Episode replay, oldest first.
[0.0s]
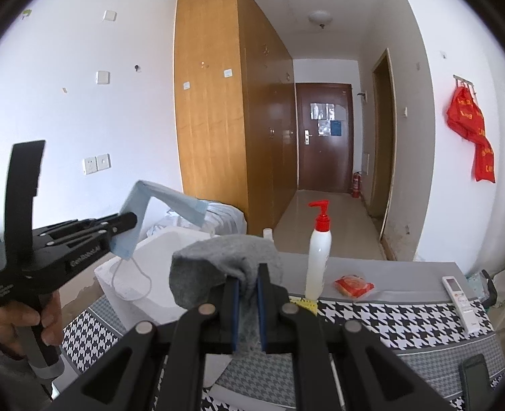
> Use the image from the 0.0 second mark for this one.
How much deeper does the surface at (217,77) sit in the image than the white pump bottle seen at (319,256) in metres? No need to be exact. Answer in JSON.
{"result_m": 0.93}
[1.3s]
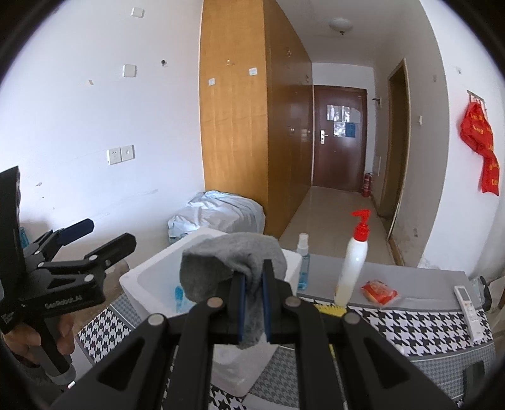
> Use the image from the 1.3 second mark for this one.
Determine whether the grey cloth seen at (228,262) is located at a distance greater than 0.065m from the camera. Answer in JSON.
{"result": true}
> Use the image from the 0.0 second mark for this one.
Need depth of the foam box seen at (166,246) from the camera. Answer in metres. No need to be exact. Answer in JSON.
{"result_m": 0.33}
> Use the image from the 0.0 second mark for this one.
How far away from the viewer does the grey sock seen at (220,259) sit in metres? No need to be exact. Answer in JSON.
{"result_m": 0.10}
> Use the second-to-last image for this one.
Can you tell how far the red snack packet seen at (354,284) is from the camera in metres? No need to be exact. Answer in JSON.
{"result_m": 0.37}
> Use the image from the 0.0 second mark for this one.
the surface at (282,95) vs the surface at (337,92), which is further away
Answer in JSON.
{"result": "surface at (337,92)"}
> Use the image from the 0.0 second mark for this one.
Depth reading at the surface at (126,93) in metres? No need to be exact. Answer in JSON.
{"result_m": 1.00}
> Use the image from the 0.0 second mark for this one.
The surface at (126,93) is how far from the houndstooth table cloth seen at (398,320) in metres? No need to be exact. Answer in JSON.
{"result_m": 1.62}
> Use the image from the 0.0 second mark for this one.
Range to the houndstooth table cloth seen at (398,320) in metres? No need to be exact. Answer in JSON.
{"result_m": 0.28}
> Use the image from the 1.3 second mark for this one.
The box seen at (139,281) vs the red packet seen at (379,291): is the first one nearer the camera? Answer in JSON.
{"result": true}
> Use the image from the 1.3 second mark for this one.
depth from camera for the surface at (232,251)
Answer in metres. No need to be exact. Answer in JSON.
{"result_m": 0.11}
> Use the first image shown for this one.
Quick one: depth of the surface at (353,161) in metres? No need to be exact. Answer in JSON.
{"result_m": 3.40}
